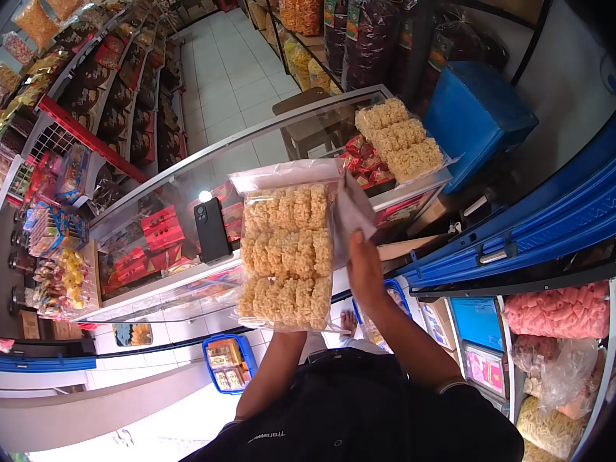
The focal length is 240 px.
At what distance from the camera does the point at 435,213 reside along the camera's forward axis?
2.464 ft

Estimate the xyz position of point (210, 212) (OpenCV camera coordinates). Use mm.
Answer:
(-248, -48, 567)

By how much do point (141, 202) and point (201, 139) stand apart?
52.71 inches

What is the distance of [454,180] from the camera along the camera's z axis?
608mm

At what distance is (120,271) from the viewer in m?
0.592

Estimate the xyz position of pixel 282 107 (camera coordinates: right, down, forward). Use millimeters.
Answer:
(-97, -505, 874)

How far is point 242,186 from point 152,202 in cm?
107.2

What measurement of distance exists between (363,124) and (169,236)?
61.4cm

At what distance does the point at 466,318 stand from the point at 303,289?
2.958 ft

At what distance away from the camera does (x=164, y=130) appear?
185.4 cm

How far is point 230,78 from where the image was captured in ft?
7.894

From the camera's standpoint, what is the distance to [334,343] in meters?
1.428

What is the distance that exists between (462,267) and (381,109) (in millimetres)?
632

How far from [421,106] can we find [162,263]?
3.519ft

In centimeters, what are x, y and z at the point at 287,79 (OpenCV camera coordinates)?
(-19.9, -166.7, 222.3)

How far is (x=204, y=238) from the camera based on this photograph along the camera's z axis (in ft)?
1.810

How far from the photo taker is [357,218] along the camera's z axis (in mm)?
303

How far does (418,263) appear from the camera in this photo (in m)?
0.961
